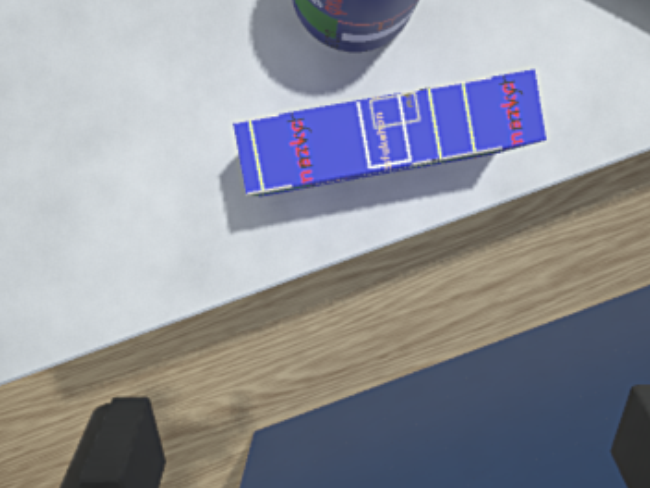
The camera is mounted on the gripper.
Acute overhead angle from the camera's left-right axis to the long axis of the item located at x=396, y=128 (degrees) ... 10 degrees
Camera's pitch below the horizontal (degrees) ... 86 degrees
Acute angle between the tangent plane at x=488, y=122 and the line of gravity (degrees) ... 90 degrees
